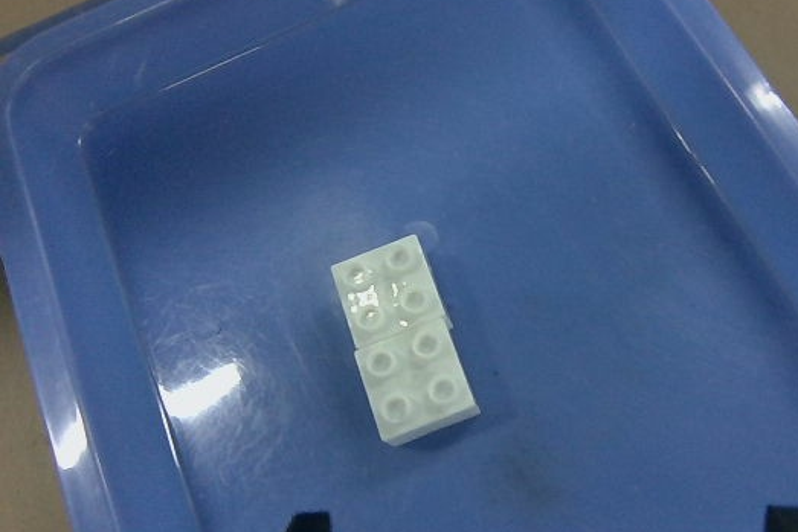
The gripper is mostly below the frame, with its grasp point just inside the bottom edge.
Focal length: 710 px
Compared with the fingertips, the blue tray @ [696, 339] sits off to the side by 0.060 m right.
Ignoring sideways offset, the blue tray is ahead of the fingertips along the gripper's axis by 0.092 m.
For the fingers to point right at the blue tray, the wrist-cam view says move up.
